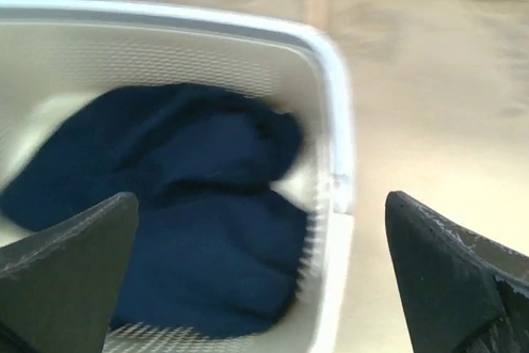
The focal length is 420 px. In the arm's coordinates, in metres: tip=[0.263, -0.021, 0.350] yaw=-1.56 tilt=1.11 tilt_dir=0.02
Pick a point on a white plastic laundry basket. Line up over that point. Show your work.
White plastic laundry basket: pixel (20, 62)
Going straight down, the gripper lands at: (272, 229)
Offset right in the image ≈ -0.240 m
Offset up in the image ≈ 0.152 m
Image right, in the arm's axes = (cos(yaw), sin(yaw)) = (cos(-1.56), sin(-1.56)) = (0.011, -1.000)
Image up, in the arm's axes = (-sin(yaw), cos(yaw)) = (1.000, 0.011)
Move = offset right · image right + offset up · image up = -0.240 · (0.011, -1.000) + 0.152 · (1.000, 0.011) = (0.149, 0.242) m
Target = tip + move = (0.263, -0.021) + (0.149, 0.242) = (0.412, 0.221) m
Length of the move = √(0.149² + 0.242²) = 0.284 m
Already lined up (within 0.02 m)? 0.284 ≥ 0.02, so no
